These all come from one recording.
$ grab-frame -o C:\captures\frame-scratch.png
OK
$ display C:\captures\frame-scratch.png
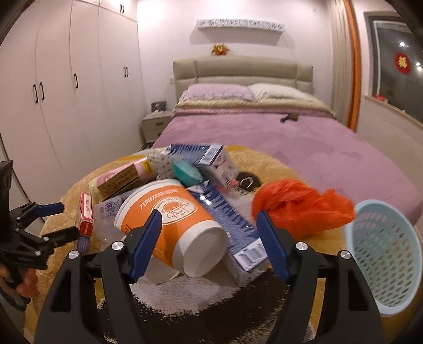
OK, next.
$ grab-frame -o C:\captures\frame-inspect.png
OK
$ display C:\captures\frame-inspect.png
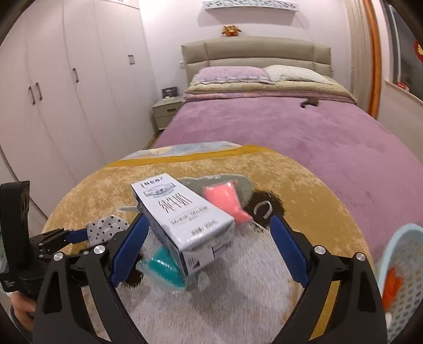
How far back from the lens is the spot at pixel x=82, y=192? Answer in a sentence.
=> The camera's distance to the spot at pixel x=82, y=192 comes out to 268 millimeters.
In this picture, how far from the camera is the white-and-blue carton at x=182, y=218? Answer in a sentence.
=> Looking through the camera, the white-and-blue carton at x=182, y=218 is about 132 millimeters away.
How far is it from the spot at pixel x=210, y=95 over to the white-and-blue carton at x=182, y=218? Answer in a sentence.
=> A straight line from the spot at pixel x=210, y=95 to the white-and-blue carton at x=182, y=218 would be 1344 millimeters long.
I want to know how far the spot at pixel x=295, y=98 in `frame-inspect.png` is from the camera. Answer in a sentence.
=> The depth at the spot at pixel x=295, y=98 in `frame-inspect.png` is 1196 millimeters.
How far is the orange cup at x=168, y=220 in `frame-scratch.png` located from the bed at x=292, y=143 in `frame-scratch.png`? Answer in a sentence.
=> The bed at x=292, y=143 in `frame-scratch.png` lies at a distance from the orange cup at x=168, y=220 in `frame-scratch.png` of about 923 millimeters.
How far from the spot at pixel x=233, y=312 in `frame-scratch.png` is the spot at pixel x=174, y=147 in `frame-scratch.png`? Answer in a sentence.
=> Measured in 3D, the distance from the spot at pixel x=174, y=147 in `frame-scratch.png` to the spot at pixel x=233, y=312 in `frame-scratch.png` is 258 millimeters.
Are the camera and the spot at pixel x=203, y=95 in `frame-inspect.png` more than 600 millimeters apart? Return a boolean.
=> true
